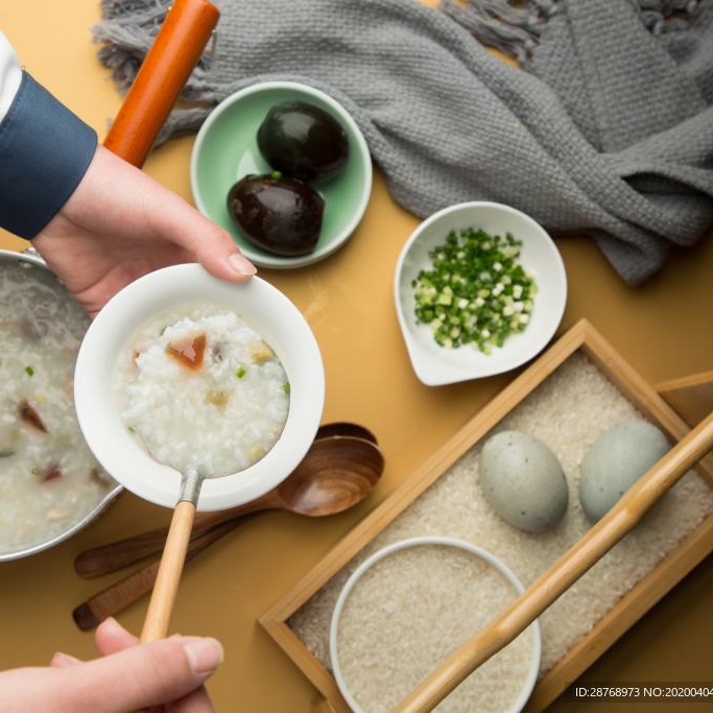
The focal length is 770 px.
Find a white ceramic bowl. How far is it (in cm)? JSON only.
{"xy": [159, 302], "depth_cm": 37.3}
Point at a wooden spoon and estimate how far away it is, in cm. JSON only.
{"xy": [298, 494], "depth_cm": 51.5}
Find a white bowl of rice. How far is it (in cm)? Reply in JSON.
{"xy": [244, 375], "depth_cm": 37.8}
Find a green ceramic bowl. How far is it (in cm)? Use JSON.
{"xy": [244, 159], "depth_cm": 55.7}
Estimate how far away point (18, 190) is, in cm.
42.6
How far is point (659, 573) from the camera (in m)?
0.50
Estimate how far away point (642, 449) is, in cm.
49.4
